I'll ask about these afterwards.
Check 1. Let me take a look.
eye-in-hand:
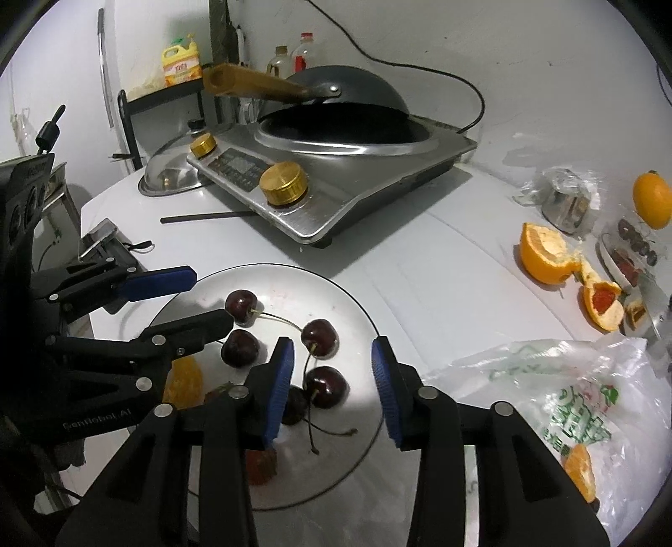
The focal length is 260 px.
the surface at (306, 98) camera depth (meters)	0.31
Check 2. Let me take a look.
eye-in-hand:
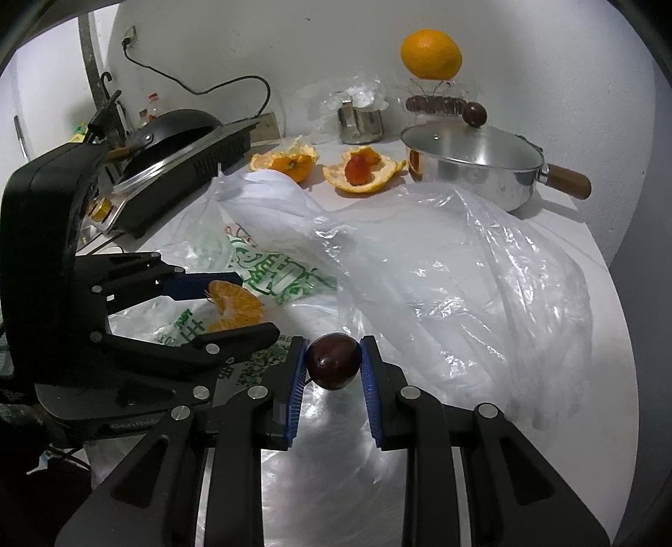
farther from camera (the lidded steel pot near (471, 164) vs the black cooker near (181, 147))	black cooker
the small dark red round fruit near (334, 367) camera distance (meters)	0.10
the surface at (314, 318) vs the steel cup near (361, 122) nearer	surface at (314, 318)
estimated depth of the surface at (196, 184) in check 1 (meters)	0.40
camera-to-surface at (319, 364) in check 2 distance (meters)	0.10
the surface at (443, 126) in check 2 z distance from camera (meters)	0.24
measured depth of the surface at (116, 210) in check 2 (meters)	0.29
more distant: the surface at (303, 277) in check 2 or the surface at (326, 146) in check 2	surface at (326, 146) in check 2
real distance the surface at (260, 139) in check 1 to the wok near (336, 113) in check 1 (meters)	0.12
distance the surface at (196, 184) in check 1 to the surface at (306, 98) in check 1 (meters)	0.25
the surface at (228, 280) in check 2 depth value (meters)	0.18
